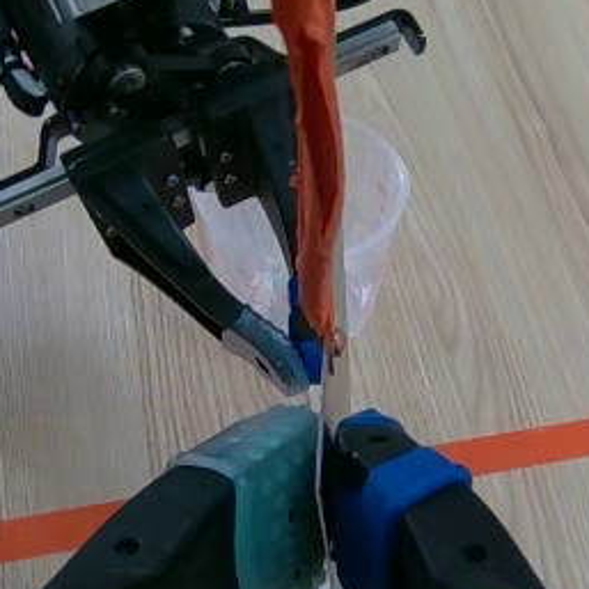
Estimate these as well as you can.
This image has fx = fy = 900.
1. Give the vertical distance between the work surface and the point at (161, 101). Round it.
around 0.19 metres
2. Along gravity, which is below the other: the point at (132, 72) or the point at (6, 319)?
the point at (6, 319)
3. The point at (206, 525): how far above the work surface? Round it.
around 0.30 metres
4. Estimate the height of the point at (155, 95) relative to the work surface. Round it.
around 0.19 metres
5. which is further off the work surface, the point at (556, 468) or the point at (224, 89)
the point at (224, 89)
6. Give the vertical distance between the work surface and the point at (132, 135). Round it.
around 0.19 metres
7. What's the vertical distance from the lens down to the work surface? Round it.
around 0.39 metres
